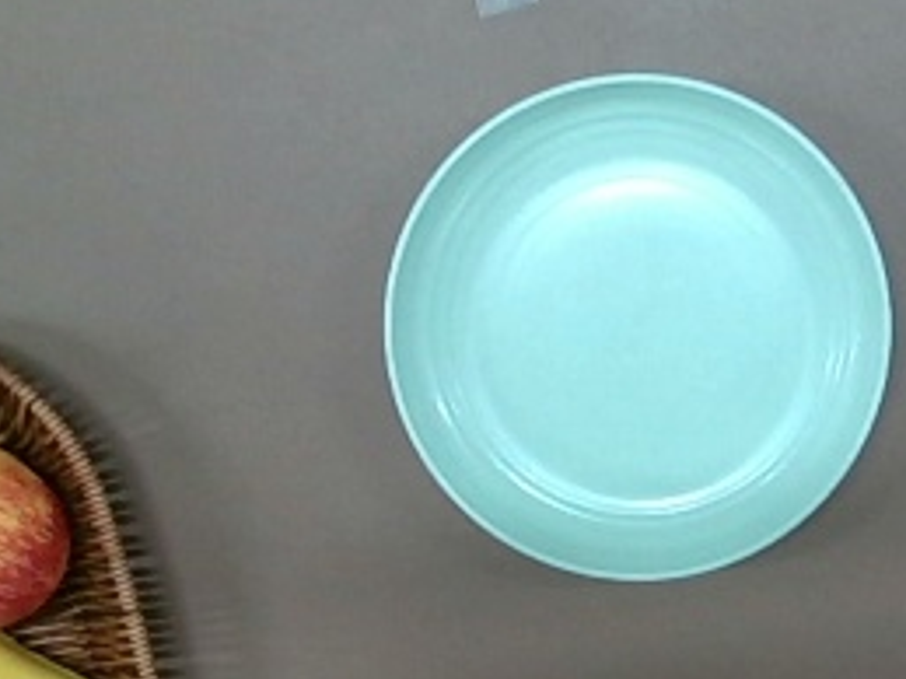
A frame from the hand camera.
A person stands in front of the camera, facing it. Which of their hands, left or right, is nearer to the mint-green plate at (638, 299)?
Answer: left
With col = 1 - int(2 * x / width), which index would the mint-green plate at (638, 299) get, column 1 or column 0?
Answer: column 0
